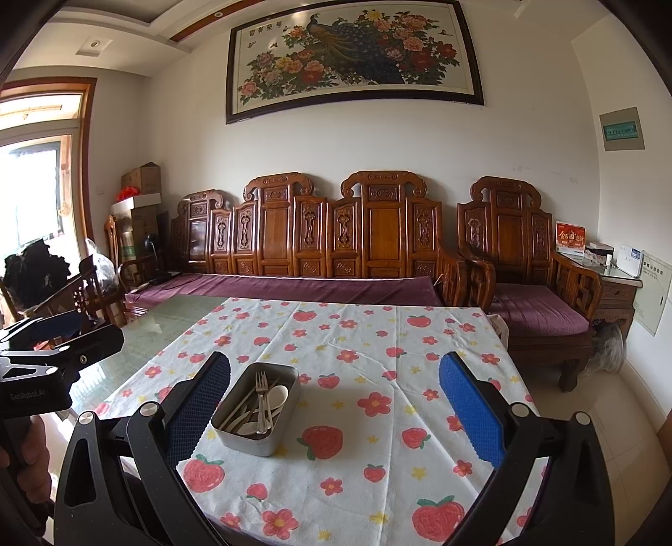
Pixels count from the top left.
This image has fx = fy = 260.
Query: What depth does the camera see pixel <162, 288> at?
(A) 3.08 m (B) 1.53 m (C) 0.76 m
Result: (B) 1.53 m
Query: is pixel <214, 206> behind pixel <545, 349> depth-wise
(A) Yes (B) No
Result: (A) Yes
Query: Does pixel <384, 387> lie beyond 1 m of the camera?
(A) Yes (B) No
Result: (B) No
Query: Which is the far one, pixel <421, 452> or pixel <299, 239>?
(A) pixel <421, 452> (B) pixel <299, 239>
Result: (B) pixel <299, 239>
